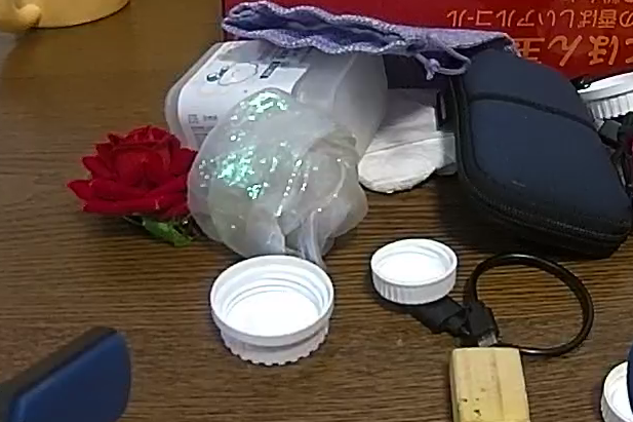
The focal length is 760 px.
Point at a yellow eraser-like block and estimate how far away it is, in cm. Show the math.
Location: (484, 376)
Edges: (452, 399), (525, 393)
Apparent size = √((525 − 452)² + (399 − 393)²) = 73 px
Real size ≈ 2.2 cm
Distance from the camera = focal length × real size / apparent size = 760 × 2.2 / 73 = 22.9 cm
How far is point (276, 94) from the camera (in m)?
0.278
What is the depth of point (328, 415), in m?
0.226
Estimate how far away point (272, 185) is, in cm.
25.7
